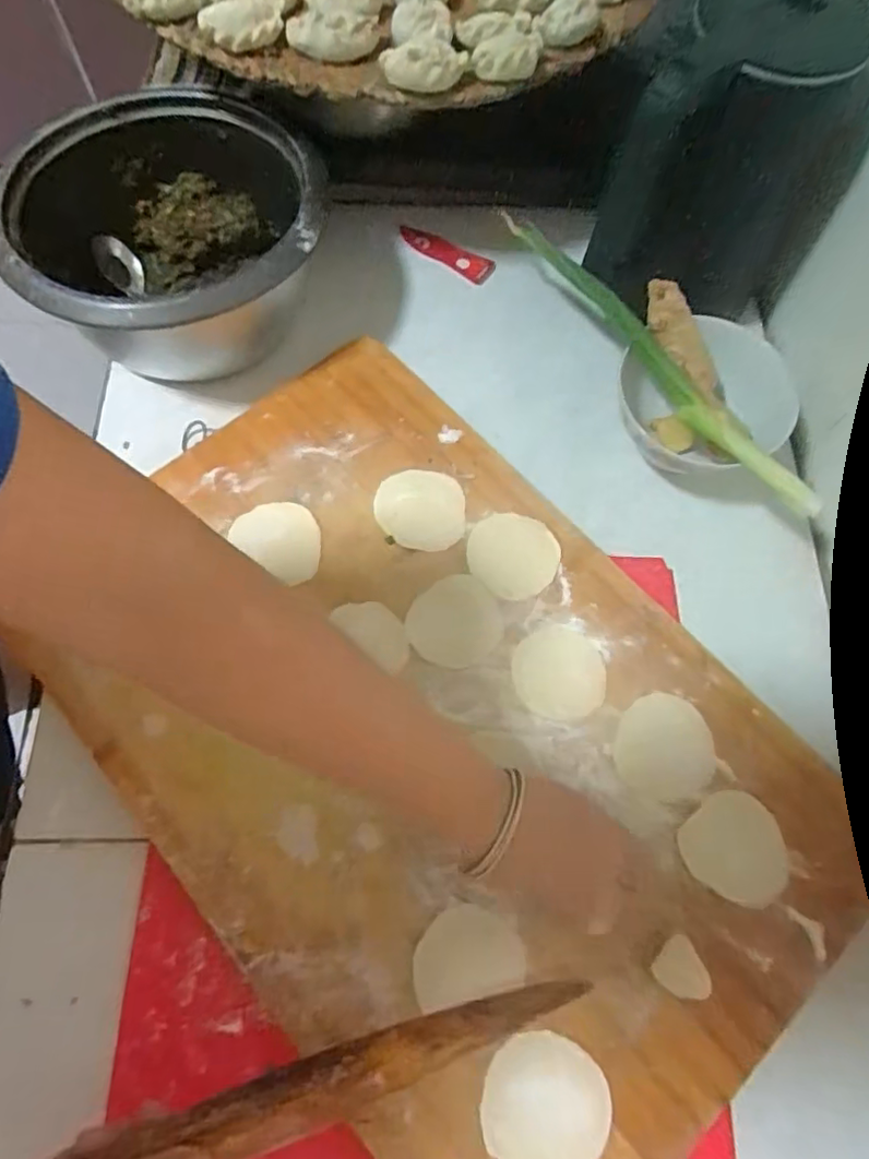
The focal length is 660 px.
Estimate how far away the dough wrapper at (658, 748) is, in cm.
45.4
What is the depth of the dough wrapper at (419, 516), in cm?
51.3
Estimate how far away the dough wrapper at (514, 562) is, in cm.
49.9
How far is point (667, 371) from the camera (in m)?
0.49
